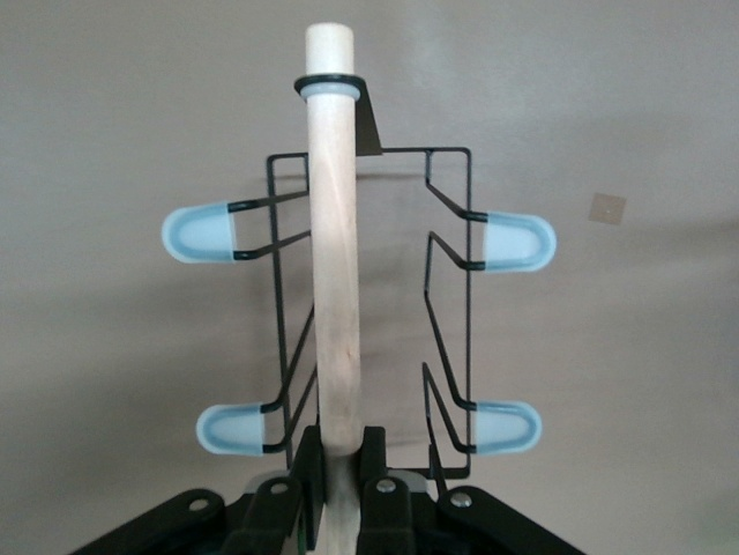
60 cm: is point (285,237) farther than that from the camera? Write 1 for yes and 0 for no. 0
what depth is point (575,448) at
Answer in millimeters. approx. 426 mm
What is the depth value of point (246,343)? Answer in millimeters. approx. 379 mm
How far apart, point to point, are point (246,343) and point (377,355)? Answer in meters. approx. 0.112 m
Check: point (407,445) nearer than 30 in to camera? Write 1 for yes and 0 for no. 1
